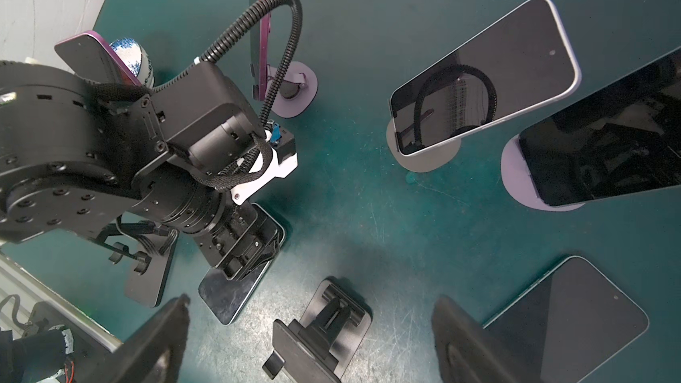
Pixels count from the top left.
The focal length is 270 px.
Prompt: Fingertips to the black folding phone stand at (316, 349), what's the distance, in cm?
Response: 15.9 centimetres

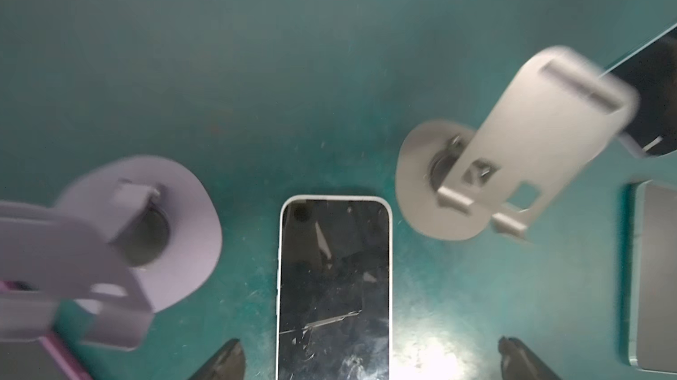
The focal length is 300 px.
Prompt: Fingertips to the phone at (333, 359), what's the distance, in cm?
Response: 11.3 centimetres

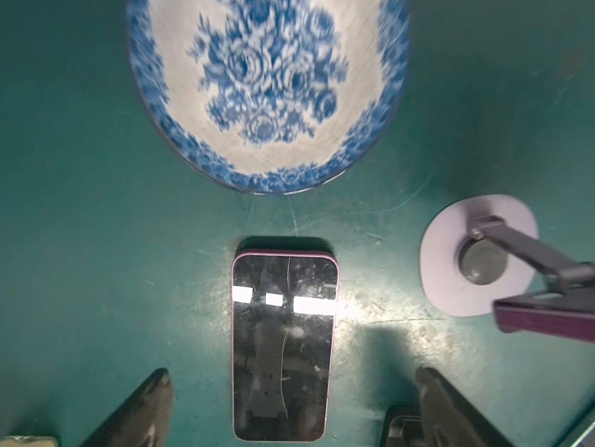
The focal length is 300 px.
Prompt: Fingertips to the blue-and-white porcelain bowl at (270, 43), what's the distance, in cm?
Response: 15.9 centimetres

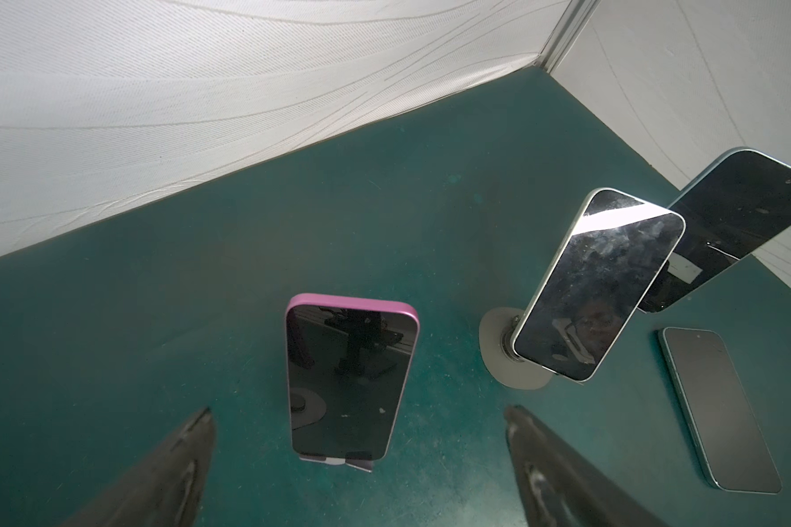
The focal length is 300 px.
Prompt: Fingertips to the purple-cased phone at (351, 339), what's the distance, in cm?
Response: 6.7 centimetres

